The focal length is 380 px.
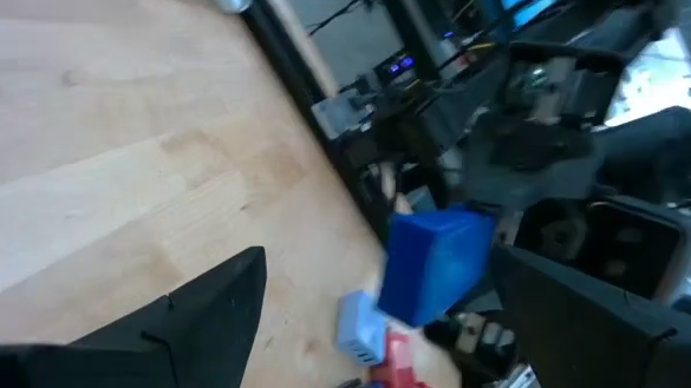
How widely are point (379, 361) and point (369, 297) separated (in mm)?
60

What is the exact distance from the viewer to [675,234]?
18.1 cm

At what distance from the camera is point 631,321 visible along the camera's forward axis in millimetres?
63

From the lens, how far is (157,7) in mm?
345

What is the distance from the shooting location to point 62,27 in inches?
9.99

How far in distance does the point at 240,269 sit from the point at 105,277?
16.7cm

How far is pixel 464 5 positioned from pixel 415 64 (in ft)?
0.640

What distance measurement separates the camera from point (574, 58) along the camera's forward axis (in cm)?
18.3

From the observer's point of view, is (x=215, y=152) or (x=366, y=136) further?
(x=366, y=136)

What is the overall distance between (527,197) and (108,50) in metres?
0.299

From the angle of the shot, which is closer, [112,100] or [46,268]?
[46,268]

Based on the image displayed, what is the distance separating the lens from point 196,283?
80 millimetres

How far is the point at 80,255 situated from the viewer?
205 millimetres

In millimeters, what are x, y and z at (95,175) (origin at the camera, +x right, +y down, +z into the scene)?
(-153, -12, 230)

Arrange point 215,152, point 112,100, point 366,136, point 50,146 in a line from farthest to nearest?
point 366,136 > point 215,152 > point 112,100 > point 50,146

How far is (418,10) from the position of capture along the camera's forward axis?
2.854 feet

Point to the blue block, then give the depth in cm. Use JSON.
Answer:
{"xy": [435, 264], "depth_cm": 11.6}

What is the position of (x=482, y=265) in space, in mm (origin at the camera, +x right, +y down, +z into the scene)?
(54, 28, 151)
